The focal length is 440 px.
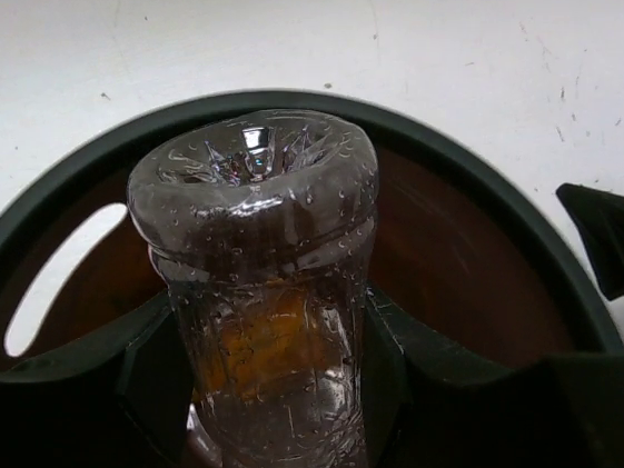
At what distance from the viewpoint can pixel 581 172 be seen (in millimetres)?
421

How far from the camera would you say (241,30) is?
1.373 ft

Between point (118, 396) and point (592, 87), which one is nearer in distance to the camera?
point (118, 396)

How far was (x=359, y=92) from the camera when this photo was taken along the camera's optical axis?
1.365 feet

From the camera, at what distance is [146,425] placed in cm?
8.8

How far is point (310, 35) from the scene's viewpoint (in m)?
0.42

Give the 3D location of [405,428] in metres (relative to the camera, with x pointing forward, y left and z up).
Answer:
(0.078, -0.017, -0.035)

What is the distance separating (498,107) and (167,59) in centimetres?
31.9

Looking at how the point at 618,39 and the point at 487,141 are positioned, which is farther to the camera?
the point at 618,39

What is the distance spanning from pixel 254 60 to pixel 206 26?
0.192ft

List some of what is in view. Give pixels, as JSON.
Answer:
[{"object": "clear bottle", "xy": [264, 302]}, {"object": "bin", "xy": [469, 168]}]

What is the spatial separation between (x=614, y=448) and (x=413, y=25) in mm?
472

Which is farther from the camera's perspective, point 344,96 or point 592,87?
point 592,87

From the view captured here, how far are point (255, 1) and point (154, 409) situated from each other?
1.406 feet

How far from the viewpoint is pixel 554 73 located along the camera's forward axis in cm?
44.4

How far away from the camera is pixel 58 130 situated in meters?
0.38

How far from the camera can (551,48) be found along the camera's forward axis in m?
0.45

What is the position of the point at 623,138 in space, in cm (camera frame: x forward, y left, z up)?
(43.5, -30.4, 9.3)
